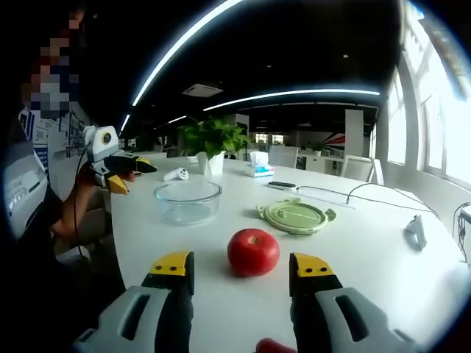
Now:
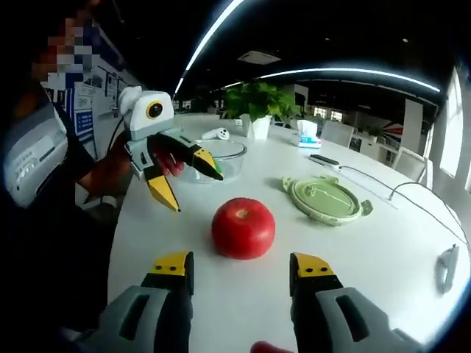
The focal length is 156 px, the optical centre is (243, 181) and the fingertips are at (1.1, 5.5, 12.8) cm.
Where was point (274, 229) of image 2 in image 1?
[278, 247]
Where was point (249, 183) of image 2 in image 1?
[229, 218]
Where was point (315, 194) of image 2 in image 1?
[286, 215]
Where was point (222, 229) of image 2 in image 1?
[239, 255]
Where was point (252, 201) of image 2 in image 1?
[255, 229]
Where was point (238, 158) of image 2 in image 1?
[214, 199]
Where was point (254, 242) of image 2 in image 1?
[265, 260]
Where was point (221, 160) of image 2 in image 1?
[200, 203]
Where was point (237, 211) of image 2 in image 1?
[248, 239]
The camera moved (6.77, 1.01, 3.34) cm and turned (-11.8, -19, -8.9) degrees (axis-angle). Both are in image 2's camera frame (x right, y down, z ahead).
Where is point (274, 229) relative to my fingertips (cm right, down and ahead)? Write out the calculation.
Same point in image 1: (278, 247)
Lens distortion: small
With the camera's turn undone = (278, 247) rotated by (11.8, 19, 8.9) degrees = (325, 226)
Parallax in x = 325 - 274 = 51 px
Pixels from centre = 325 - 243 = 82 px
Depth = (focal length · move right - pixels from centre · move ahead) / parallax = (156 · 6.77 - 82 · 3.34) / 51 = (1056.12 - 273.88) / 51 = 782.24 / 51 = 15.3 cm
Right of the camera ≈ 3.2 cm
Down from the camera ≈ 4.9 cm
Offset = (right, down, depth) - fingertips = (3.2, 4.9, 15.3) - (1.1, 5.5, 12.8) = (2.1, -0.6, 2.5) cm
Is that point where the fingertips would close? no
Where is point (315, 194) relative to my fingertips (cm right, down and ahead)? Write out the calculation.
Same point in image 1: (286, 215)
Lens distortion: too large to triangulate
Depth ≈ 29.5 cm
Right of the camera ≈ 14.7 cm
Down from the camera ≈ 2.7 cm
Offset = (right, down, depth) - fingertips = (14.7, 2.7, 29.5) - (1.1, 5.5, 12.8) = (13.6, -2.8, 16.7) cm
Is that point where the fingertips would close? no
